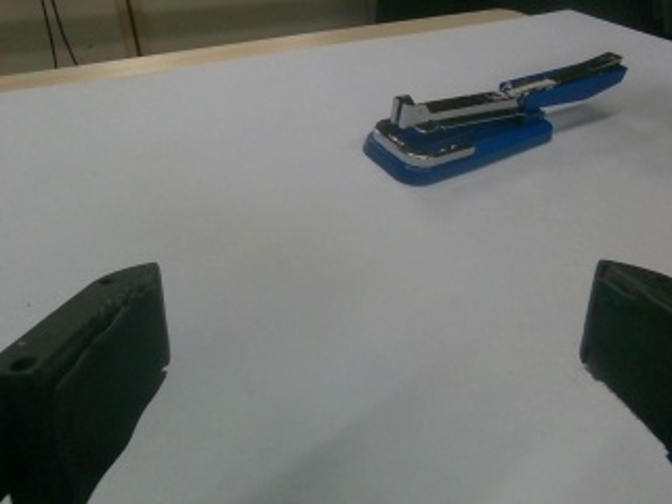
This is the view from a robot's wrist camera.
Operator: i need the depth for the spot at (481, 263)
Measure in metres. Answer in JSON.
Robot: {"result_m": 0.224}
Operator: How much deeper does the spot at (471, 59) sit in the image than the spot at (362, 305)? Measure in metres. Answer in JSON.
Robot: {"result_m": 0.239}
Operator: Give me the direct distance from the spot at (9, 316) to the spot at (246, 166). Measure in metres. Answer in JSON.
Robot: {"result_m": 0.144}
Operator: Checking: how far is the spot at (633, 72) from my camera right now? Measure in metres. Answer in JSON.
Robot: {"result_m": 0.435}
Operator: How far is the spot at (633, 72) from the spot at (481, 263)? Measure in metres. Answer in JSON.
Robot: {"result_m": 0.347}
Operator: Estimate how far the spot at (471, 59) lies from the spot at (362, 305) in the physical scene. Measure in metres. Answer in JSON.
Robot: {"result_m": 0.337}
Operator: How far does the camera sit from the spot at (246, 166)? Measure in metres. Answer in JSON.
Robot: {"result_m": 0.273}
